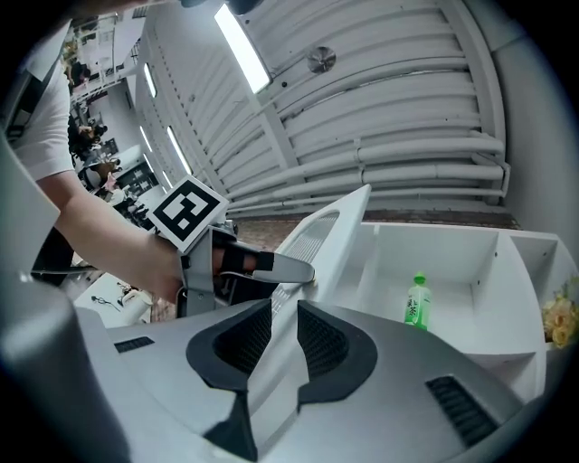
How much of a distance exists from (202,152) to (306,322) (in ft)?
10.757

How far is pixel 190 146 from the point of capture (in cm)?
211.0

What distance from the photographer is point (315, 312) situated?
86mm

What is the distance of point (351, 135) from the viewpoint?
39.38 inches

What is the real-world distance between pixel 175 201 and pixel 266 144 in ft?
5.896

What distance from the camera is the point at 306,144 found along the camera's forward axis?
4.218ft

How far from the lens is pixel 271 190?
65.76 inches

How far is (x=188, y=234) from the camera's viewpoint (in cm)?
10.1

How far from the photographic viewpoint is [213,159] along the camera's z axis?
2.333 metres

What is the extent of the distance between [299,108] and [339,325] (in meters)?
1.619

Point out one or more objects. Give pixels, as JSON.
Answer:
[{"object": "cabinet door", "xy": [340, 238]}]

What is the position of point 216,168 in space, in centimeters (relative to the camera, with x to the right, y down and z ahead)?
(-144.4, -131.1, 246.6)

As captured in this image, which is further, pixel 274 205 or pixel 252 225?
pixel 252 225

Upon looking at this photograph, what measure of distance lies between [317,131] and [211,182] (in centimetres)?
233.0

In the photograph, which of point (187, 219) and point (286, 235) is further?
point (286, 235)

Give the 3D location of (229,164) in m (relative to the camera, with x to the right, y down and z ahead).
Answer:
(-1.028, -1.218, 2.172)

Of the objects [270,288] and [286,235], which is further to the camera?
[286,235]

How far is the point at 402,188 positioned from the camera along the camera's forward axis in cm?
75.6
